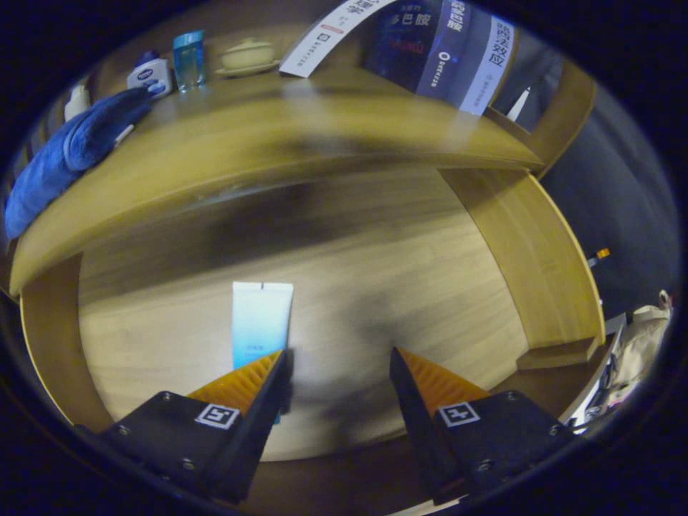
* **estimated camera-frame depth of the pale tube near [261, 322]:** 16.8 cm
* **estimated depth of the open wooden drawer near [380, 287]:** 19.8 cm
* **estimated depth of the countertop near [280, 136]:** 10.9 cm
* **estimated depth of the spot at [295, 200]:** 22.6 cm
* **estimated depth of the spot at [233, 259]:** 19.1 cm
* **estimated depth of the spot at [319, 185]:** 23.9 cm
